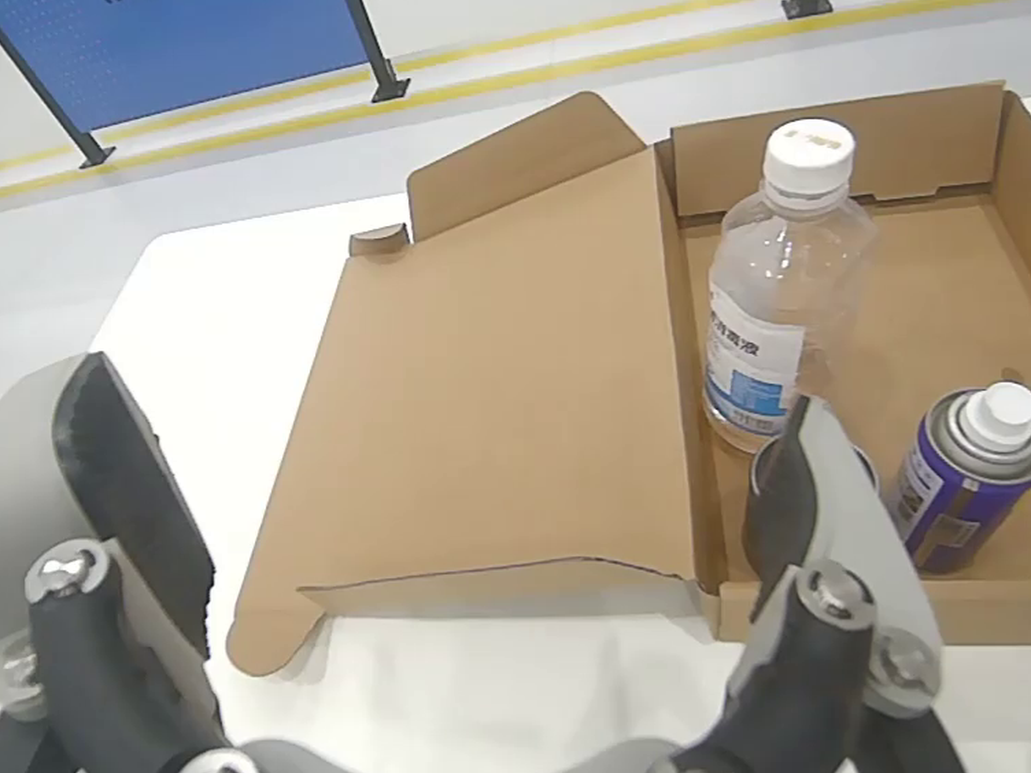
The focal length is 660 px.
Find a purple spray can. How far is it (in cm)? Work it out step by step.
Position in the image: (969, 472)
Edge pixels: (916, 432), (1011, 511)
Apparent size = sqrt((1011 - 916)**2 + (511 - 432)**2) = 124 px
True size ~ 4.5 cm
Depth = focal length * true size / apparent size = 660 * 4.5 / 124 = 24.0 cm
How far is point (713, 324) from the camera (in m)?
0.311
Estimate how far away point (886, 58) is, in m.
1.805
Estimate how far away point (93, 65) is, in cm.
261.9
